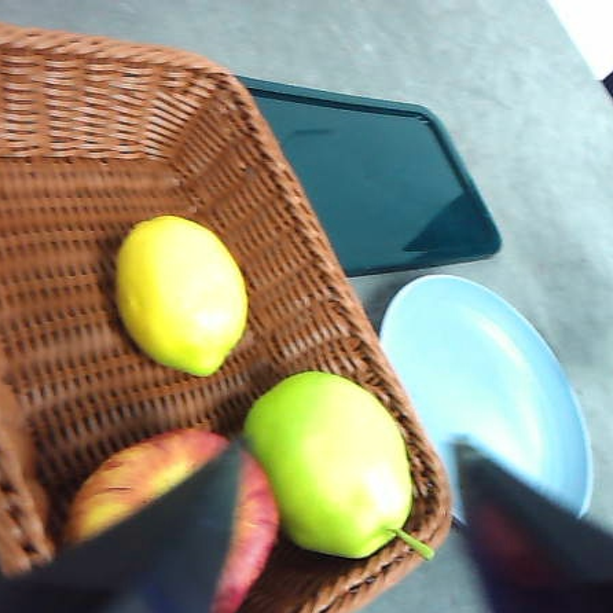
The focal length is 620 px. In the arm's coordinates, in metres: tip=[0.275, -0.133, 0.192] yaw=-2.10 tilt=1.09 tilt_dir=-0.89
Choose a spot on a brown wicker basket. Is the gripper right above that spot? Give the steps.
Brown wicker basket: pixel (47, 140)
Spot straight below the gripper: (111, 611)
Offset right in the picture ~ -0.083 m
Offset up in the picture ~ 0.212 m
Picture right, in the arm's axes = (cos(yaw), sin(yaw)) = (cos(-2.10), sin(-2.10)) = (-0.505, -0.863)
Picture up, in the arm's axes = (-sin(yaw), cos(yaw)) = (0.863, -0.505)
Move = offset right * picture right + offset up * picture up = -0.083 * (-0.505, -0.863) + 0.212 * (0.863, -0.505) = (0.225, -0.035) m
Target = tip + move = (0.275, -0.133) + (0.225, -0.035) = (0.500, -0.168) m
Distance to move = sqrt(0.225**2 + (-0.035)**2) = 0.228 m
Lined up (within 0.02 m)? 0.228 >= 0.02, so no
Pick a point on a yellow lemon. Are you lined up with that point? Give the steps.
Yellow lemon: pixel (182, 298)
Spot straight below the gripper: (111, 611)
Offset right in the picture ~ -0.011 m (measured parallel to the ground, though from here the point appears right of the landing spot)
Offset up in the picture ~ 0.115 m
Picture right, in the arm's axes = (cos(yaw), sin(yaw)) = (cos(-2.10), sin(-2.10)) = (-0.505, -0.863)
Picture up, in the arm's axes = (-sin(yaw), cos(yaw)) = (0.863, -0.505)
Move = offset right * picture right + offset up * picture up = -0.011 * (-0.505, -0.863) + 0.115 * (0.863, -0.505) = (0.105, -0.049) m
Target = tip + move = (0.275, -0.133) + (0.105, -0.049) = (0.380, -0.182) m
Distance to move = sqrt(0.105**2 + (-0.049)**2) = 0.116 m
Lined up (within 0.02 m)? 0.116 >= 0.02, so no
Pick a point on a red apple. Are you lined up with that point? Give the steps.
Red apple: pixel (136, 474)
Spot straight below the gripper: (111, 611)
Offset right in the picture ~ -0.017 m (measured parallel to the ground, though from here the point appears right of the landing spot)
Offset up in the picture ~ 0.029 m
Picture right, in the arm's axes = (cos(yaw), sin(yaw)) = (cos(-2.10), sin(-2.10)) = (-0.505, -0.863)
Picture up, in the arm's axes = (-sin(yaw), cos(yaw)) = (0.863, -0.505)
Move = offset right * picture right + offset up * picture up = -0.017 * (-0.505, -0.863) + 0.029 * (0.863, -0.505) = (0.034, 0.000) m
Target = tip + move = (0.275, -0.133) + (0.034, 0.000) = (0.309, -0.133) m
Distance to move = sqrt(0.034**2 + 0.000**2) = 0.034 m
Lined up (within 0.02 m)? 0.034 >= 0.02, so no
